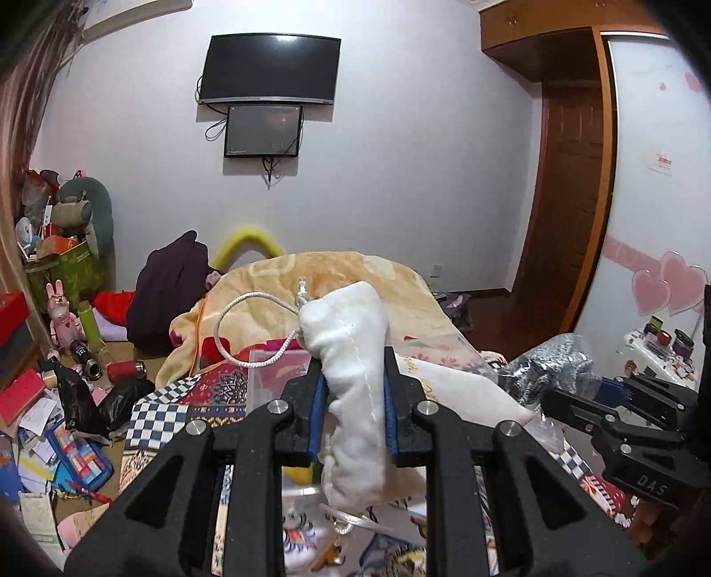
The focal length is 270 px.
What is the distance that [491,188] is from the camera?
1.82m

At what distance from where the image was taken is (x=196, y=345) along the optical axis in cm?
55.2

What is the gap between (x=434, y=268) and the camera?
1966mm

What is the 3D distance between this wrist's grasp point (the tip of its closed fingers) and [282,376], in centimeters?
19.4

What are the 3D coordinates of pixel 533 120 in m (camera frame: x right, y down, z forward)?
(1.540, -1.440, 1.669)

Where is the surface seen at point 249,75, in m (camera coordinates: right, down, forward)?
(-0.549, -1.095, 1.017)

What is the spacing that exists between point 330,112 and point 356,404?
1.58 metres

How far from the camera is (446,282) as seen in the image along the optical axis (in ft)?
6.74

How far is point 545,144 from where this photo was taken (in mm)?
1635

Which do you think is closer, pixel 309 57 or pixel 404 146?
pixel 309 57

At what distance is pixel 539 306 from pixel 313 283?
197.6cm

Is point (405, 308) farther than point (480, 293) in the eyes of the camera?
No

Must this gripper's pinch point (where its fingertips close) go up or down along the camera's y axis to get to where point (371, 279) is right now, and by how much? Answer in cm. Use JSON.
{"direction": "up", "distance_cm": 5.6}

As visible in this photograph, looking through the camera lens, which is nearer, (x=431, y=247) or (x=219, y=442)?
(x=219, y=442)

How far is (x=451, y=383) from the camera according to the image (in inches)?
4.65

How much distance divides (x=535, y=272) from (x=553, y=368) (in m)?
2.29

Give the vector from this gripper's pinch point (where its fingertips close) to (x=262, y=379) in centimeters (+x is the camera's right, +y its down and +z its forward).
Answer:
(-10.5, 7.0, 15.4)

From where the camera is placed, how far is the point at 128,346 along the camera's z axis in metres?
0.67

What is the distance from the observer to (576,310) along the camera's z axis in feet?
3.43

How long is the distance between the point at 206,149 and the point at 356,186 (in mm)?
895

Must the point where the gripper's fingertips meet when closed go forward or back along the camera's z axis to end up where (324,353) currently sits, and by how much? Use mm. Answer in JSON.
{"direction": "back", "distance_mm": 31}

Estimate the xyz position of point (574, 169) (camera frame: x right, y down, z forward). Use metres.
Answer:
(1.632, -0.876, 1.404)

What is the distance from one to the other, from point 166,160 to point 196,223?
425mm

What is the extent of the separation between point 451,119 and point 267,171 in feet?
4.06

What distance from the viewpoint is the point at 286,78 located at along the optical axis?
108.5cm

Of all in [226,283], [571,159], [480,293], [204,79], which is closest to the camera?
[226,283]

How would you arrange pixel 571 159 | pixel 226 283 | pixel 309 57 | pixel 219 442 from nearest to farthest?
pixel 219 442 < pixel 226 283 < pixel 309 57 < pixel 571 159
